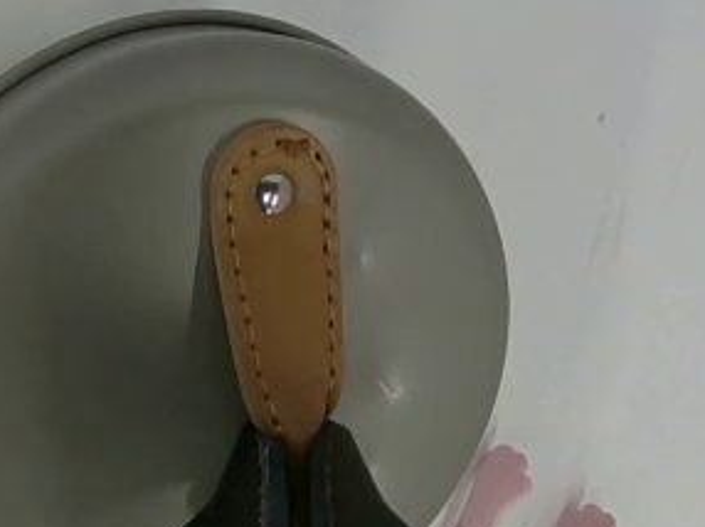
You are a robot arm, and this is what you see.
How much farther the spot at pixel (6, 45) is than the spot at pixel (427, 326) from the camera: 5 inches.
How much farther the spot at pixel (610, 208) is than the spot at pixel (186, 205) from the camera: 11 inches.
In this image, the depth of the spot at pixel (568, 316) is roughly 17 inches.
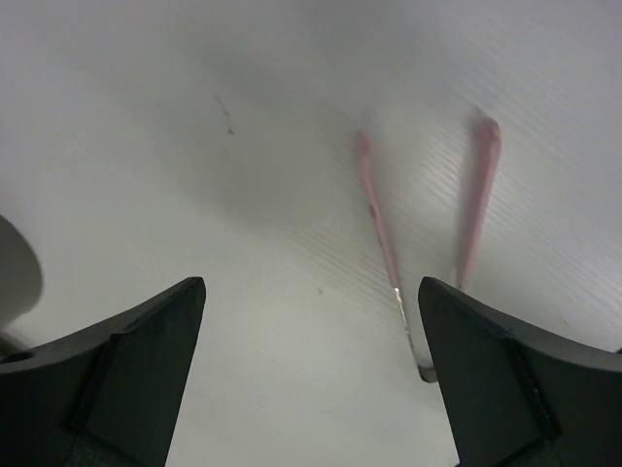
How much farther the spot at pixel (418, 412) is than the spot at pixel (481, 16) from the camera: 4 inches.
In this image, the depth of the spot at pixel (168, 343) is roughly 5 inches.
